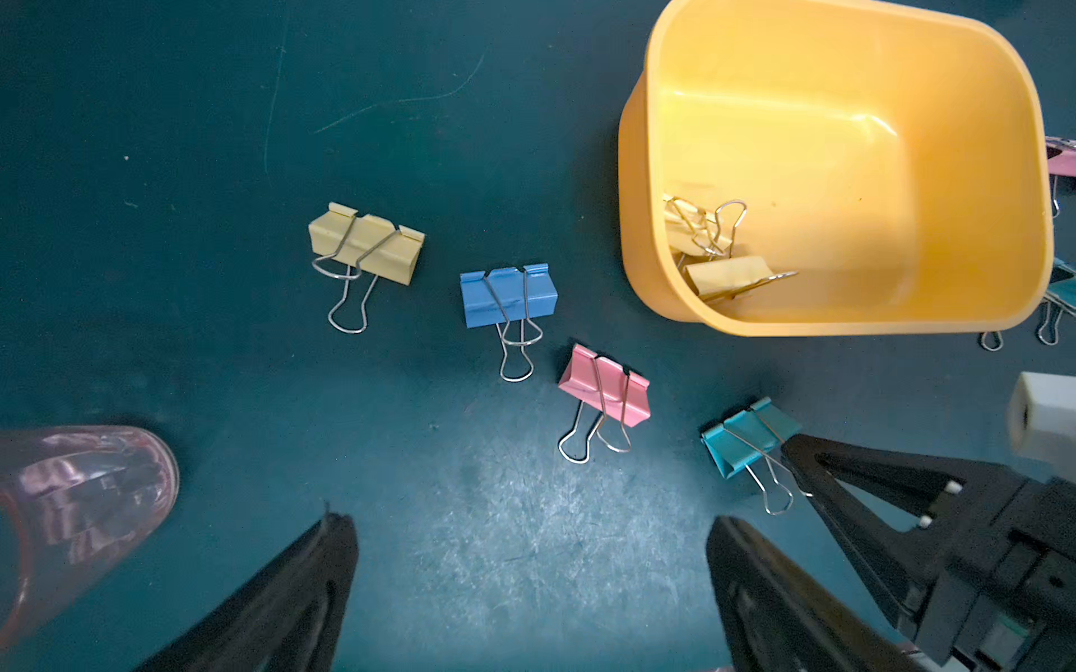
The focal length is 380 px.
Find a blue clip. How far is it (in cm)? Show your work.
Pixel: (483, 313)
Edge pixels: (463, 301), (554, 288)
Apparent size = √((554 − 463)² + (301 − 288)²) = 92 px
Real size ≈ 5.0 cm
Distance = focal length × real size / apparent size = 380 × 5.0 / 92 = 20.7 cm
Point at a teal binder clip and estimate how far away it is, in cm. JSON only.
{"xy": [741, 442], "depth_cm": 22.8}
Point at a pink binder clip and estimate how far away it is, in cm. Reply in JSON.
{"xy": [596, 379], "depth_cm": 21.3}
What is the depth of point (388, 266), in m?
0.196
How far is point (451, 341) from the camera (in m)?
0.213
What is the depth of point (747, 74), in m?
0.233
